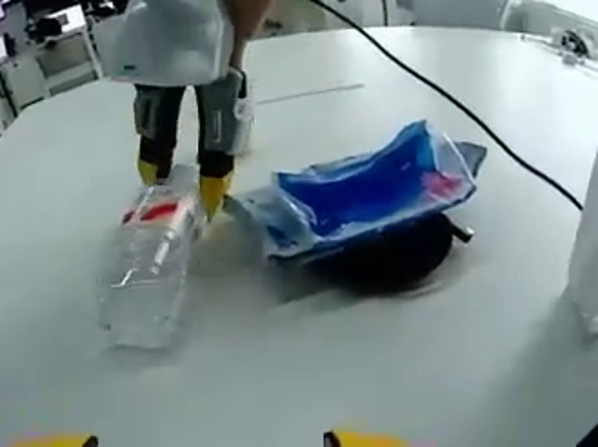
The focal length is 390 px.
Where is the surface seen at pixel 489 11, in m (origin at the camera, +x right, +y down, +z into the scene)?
(1.446, -1.513, 2.193)

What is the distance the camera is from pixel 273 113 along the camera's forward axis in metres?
0.534

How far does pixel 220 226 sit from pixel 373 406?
199mm

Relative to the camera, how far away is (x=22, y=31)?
256.4cm

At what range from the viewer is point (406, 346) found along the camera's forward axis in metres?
0.220

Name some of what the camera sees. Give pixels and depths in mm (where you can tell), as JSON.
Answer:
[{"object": "black cable", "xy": [435, 88]}, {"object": "crinkled blue-and-clear plastic pack", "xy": [371, 186]}, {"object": "red-and-white label", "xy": [155, 211], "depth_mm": 254}]

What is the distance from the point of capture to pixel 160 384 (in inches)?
7.97

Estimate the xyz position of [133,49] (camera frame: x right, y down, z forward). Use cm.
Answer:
(-9.3, -10.8, 19.9)

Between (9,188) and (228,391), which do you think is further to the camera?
(9,188)

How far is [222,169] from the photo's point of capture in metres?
0.299

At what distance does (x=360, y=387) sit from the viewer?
19.9cm

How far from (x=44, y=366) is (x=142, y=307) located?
0.090m

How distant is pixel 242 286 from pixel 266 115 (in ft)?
1.075

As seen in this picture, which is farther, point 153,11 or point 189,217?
point 189,217

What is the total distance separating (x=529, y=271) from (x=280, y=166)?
264mm

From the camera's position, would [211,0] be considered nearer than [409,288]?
Yes

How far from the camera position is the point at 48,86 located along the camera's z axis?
2.224m

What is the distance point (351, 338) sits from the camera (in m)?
0.227
